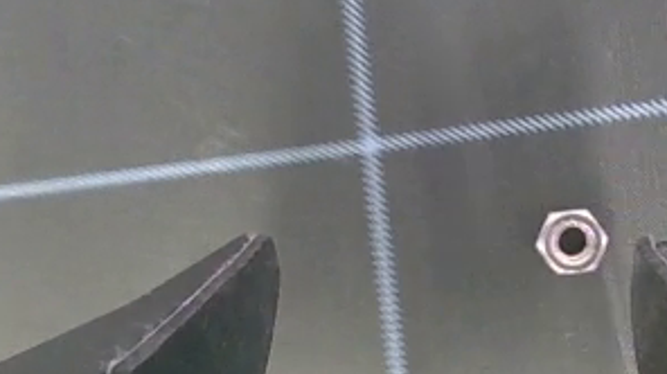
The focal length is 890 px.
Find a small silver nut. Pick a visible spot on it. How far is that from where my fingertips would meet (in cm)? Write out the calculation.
Where the fingertips would meet: pixel (448, 258), depth ~ 14.9 cm
Small silver nut: pixel (568, 242), depth ~ 19.0 cm
Forward = object depth - fingertip depth = 19.0 - 14.9 = 4.1 cm
Right of the fingertips ~ 2.5 cm
Down from the fingertips ~ 0.1 cm
Distance = sqrt(forward**2 + right**2 + down**2) = sqrt(4.1**2 + 2.5**2 + 0.1**2) = 4.8 cm
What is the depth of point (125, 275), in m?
0.198
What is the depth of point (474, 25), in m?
0.190
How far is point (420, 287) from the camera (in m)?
0.193
